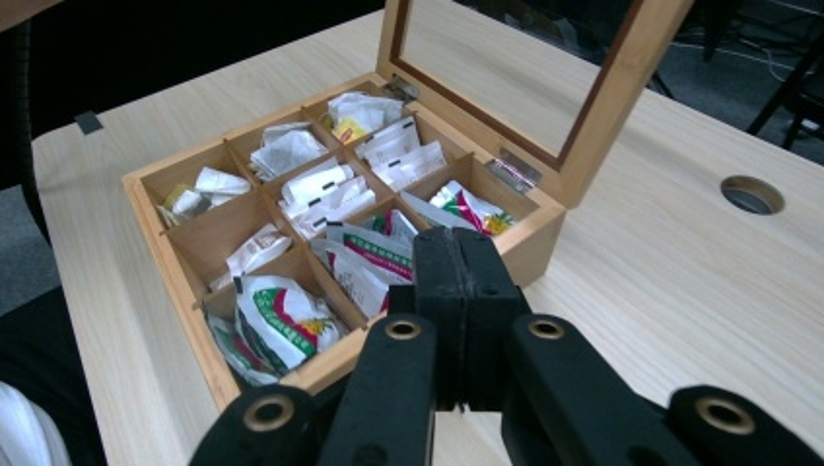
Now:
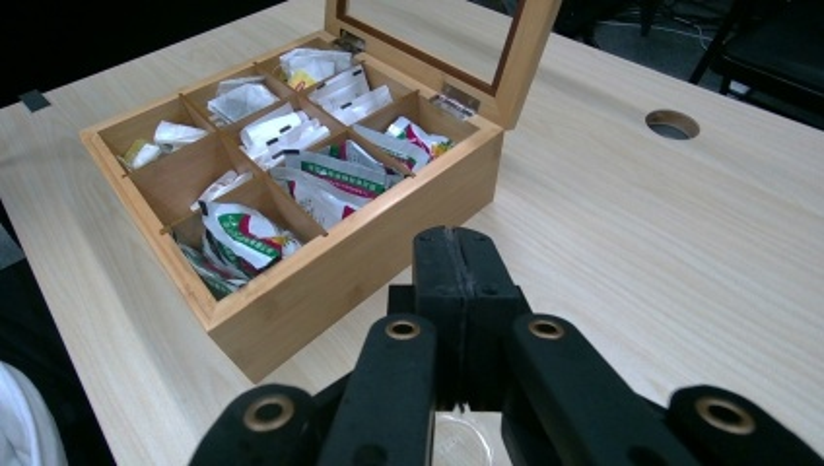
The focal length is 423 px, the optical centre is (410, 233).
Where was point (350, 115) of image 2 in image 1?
[398, 174]
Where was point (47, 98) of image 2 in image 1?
[100, 119]
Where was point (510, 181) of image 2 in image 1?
[564, 252]
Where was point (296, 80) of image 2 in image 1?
[343, 127]
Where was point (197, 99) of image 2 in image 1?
[240, 146]
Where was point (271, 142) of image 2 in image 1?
[313, 203]
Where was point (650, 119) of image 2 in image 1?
[725, 185]
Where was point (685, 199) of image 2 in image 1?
[766, 289]
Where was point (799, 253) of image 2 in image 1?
out of view
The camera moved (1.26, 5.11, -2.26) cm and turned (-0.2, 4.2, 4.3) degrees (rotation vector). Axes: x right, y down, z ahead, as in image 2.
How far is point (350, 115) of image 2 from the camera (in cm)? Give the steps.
Match in image 1: (398, 174)
Lens distortion: small
With the camera's turn undone = (398, 174) rotated by (0.2, -4.2, -4.3) degrees = (362, 174)
Shift in y = 174 - 115 = 59 px
Pixels from centre = 174 - 233 = -59 px
Depth = (focal length * move down - pixels from centre * move ahead) / shift = (423 * 5.11 - (-59) * (-2.26)) / 59 = (2161.53 - 133.34) / 59 = 2028.19 / 59 = 34.4 cm
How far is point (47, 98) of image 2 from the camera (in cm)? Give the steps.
Match in image 1: (100, 119)
Lens distortion: small
With the camera's turn undone = (100, 119) rotated by (0.2, -4.2, -4.3) degrees = (41, 137)
Shift in y = 137 - 98 = 39 px
Pixels from centre = 137 - 233 = -96 px
Depth = (focal length * move down - pixels from centre * move ahead) / shift = (423 * 5.11 - (-96) * (-2.26)) / 39 = (2161.53 - 216.96) / 39 = 1944.57 / 39 = 49.9 cm
